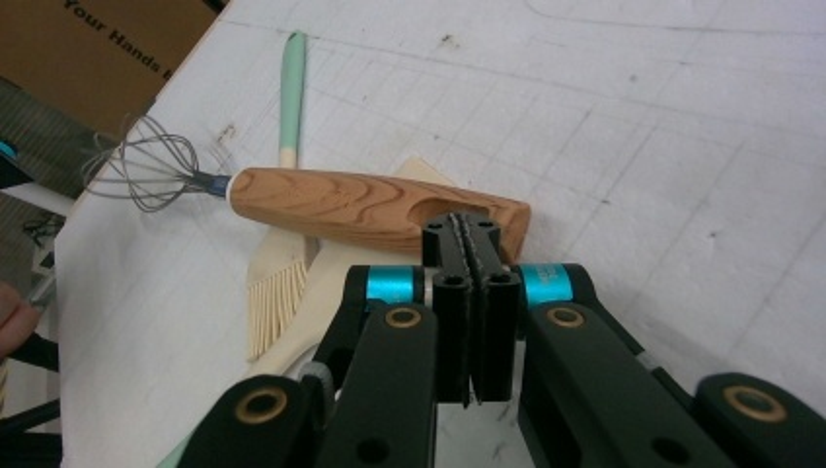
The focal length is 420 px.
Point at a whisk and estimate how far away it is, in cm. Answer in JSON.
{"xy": [152, 160], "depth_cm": 31.6}
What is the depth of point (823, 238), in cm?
8.1
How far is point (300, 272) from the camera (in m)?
0.151
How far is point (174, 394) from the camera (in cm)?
17.4
